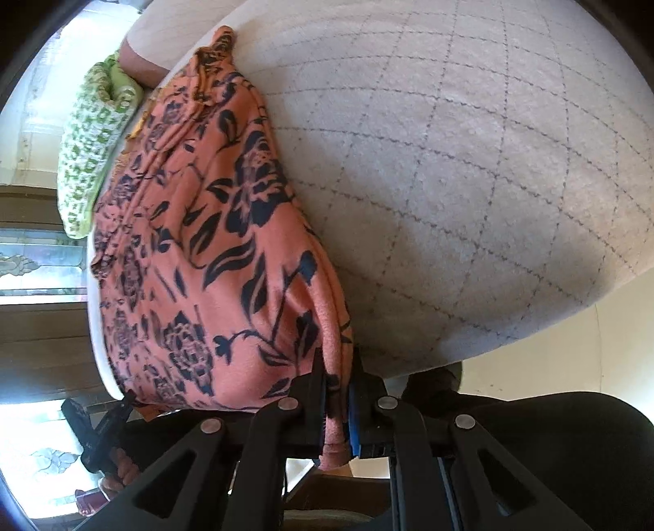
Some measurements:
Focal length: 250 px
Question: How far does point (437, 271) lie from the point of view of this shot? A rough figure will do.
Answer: 100 mm

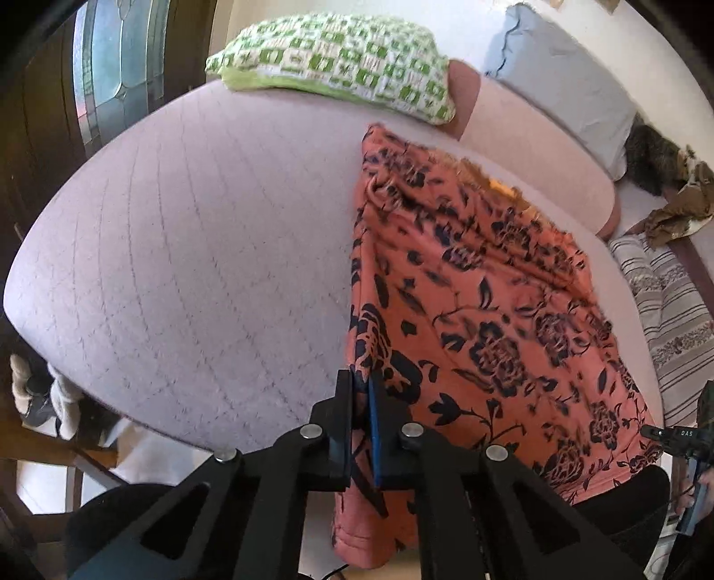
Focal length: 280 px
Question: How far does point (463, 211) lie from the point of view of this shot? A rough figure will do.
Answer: 297 mm

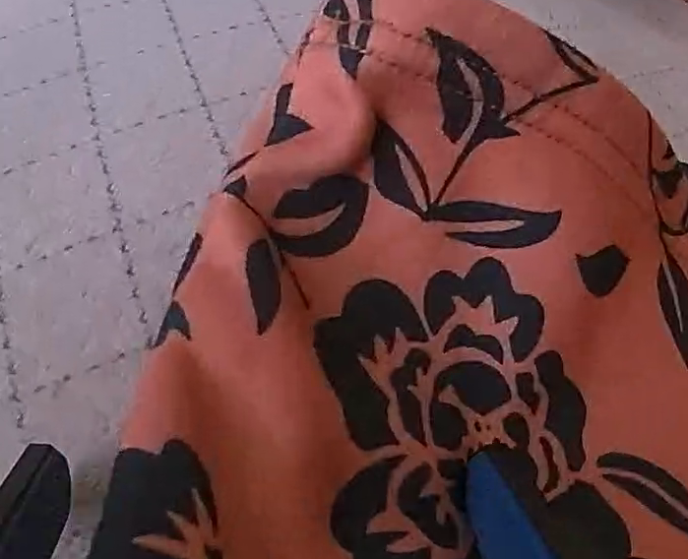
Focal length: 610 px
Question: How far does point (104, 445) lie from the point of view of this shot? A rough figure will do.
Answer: 124 mm

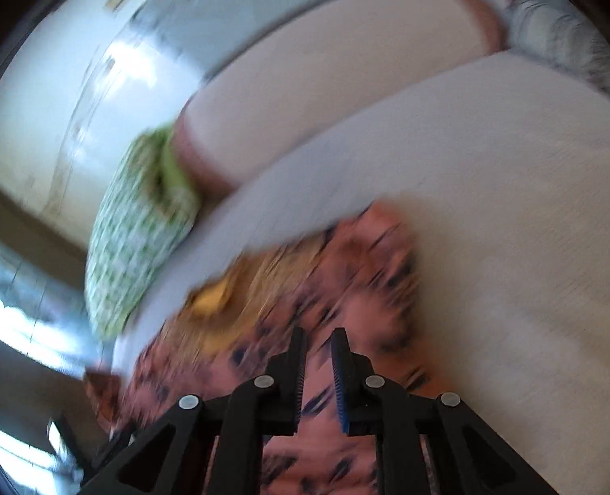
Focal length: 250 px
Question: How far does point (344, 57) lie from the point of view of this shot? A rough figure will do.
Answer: 328 mm

